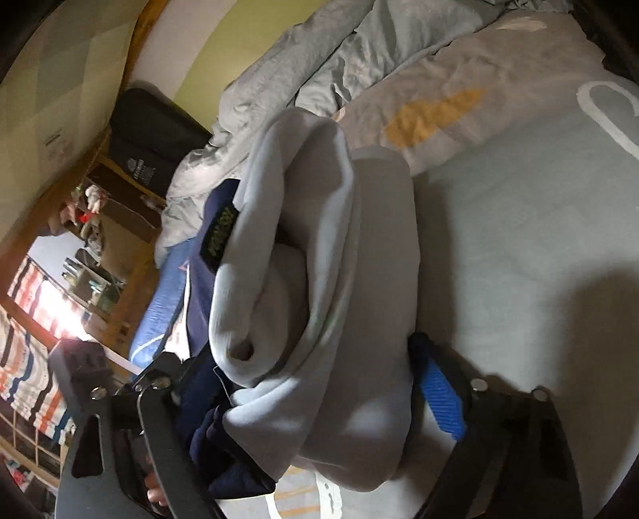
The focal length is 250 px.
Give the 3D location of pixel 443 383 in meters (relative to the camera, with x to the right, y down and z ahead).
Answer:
(0.046, 0.043, 0.074)

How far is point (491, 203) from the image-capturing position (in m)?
0.12

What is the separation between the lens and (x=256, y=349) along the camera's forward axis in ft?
0.25

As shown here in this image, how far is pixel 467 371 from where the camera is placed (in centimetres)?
8.9

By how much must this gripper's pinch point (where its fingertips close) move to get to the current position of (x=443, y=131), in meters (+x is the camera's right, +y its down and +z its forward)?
(0.119, -0.167, 0.059)

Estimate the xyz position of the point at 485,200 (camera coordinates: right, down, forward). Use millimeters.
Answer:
(101, -40, 120)

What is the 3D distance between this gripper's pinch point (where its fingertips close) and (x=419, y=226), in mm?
100

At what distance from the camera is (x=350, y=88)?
39.4cm

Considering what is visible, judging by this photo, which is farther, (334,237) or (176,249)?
(176,249)

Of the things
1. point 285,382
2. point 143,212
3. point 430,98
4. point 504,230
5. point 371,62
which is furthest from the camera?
point 143,212

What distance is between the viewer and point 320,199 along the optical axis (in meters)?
0.09

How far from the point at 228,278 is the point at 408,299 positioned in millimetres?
88

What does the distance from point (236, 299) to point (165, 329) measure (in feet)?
2.62

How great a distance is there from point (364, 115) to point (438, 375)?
0.41 m

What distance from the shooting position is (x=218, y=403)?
0.279ft

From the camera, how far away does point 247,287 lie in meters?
0.07

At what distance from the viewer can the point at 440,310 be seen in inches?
4.61

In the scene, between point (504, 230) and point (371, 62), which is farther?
point (371, 62)

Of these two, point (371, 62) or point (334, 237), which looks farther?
point (371, 62)

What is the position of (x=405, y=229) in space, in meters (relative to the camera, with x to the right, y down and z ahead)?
(0.049, -0.021, 0.132)

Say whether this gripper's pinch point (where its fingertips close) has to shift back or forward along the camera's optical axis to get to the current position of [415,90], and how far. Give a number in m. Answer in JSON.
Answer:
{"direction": "forward", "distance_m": 0.144}

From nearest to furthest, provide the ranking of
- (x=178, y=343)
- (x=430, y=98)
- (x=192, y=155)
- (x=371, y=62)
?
(x=430, y=98) < (x=371, y=62) < (x=178, y=343) < (x=192, y=155)

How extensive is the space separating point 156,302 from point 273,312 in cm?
86.1

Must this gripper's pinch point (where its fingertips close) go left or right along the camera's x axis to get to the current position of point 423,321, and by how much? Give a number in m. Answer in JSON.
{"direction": "right", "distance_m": 0.056}

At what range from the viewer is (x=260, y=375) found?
79mm

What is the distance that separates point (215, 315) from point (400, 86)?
0.43 metres

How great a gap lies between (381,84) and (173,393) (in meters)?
0.52
